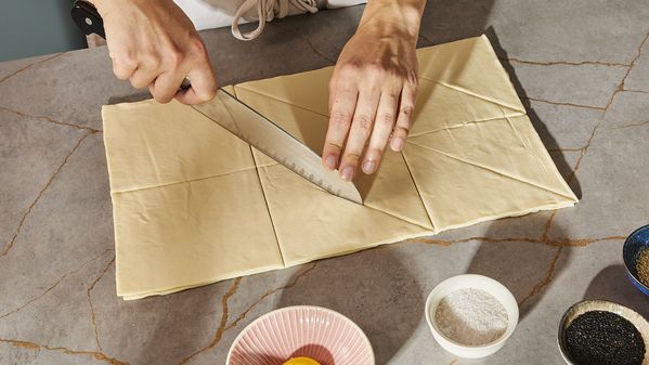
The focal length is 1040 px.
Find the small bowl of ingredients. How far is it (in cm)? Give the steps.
Position in the image: (471, 315)
Edge pixels: (426, 309), (517, 322)
Size in the image = √((517 − 426)² + (322 − 309)²) = 92 px
Physical size ≈ 8.0 cm
Depth = focal length × physical size / size in the image = 1040 × 8.0 / 92 = 90.4 cm
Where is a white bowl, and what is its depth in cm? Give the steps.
Position in the image: (477, 285)
Edge pixels: (426, 302), (517, 323)
Size in the image = √((517 − 426)² + (323 − 302)²) = 93 px
Physical size ≈ 8.2 cm
Depth = focal length × physical size / size in the image = 1040 × 8.2 / 93 = 91.7 cm
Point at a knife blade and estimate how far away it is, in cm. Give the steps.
Position in the image: (274, 143)
Edge pixels: (207, 102), (361, 201)
Size in the image = √((361 − 207)² + (201 − 102)²) = 183 px
Physical size ≈ 17.1 cm
Depth = focal length × physical size / size in the image = 1040 × 17.1 / 183 = 97.2 cm
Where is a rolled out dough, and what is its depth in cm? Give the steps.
Position in the image: (298, 221)
Edge pixels: (116, 211), (539, 140)
Size in the image = √((539 − 116)² + (211 − 140)²) = 429 px
Physical size ≈ 41.8 cm
Depth = focal length × physical size / size in the image = 1040 × 41.8 / 429 = 101.3 cm
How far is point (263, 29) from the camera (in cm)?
119.3
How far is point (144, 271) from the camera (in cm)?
96.1
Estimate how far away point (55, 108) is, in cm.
111.1
